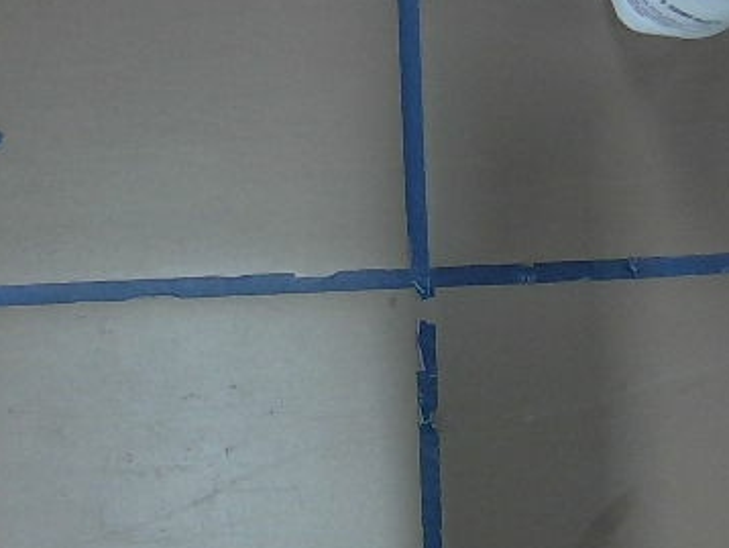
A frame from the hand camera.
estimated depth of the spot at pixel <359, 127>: 458 millimeters
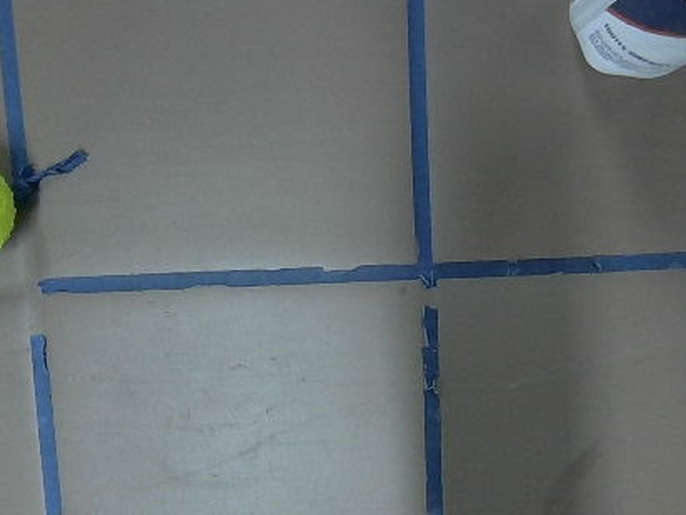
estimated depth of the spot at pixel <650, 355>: 464 millimeters
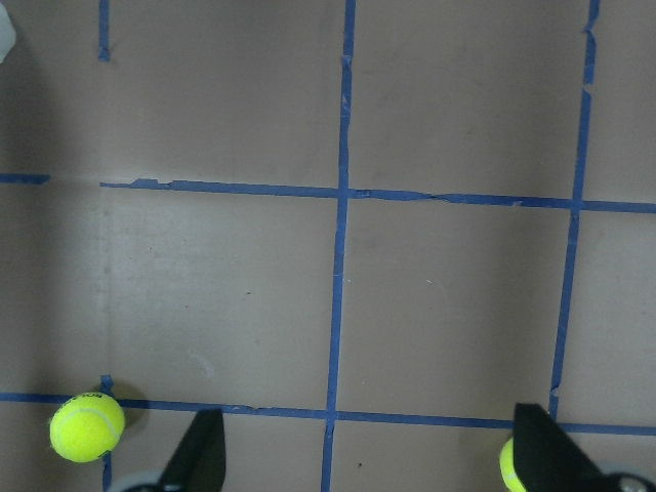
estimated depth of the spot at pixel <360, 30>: 464 millimeters
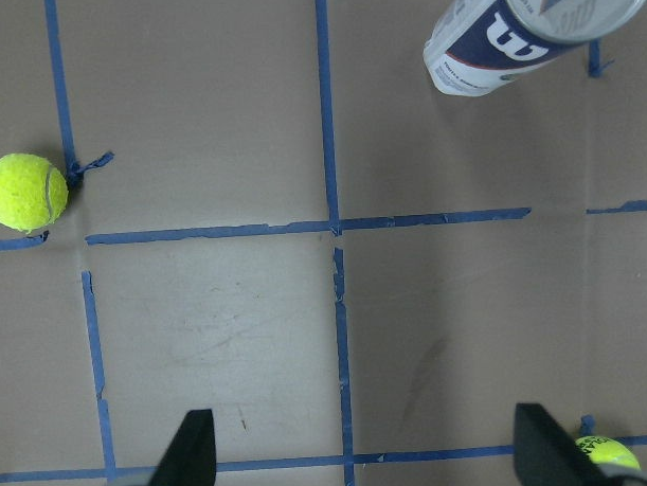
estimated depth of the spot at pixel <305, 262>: 468 millimeters
